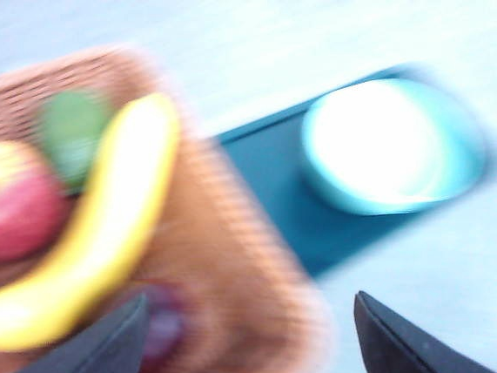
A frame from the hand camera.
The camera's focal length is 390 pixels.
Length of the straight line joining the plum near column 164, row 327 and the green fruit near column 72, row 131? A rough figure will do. Around 15 centimetres
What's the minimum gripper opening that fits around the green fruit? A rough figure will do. Around 4 centimetres
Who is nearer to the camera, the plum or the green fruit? The plum
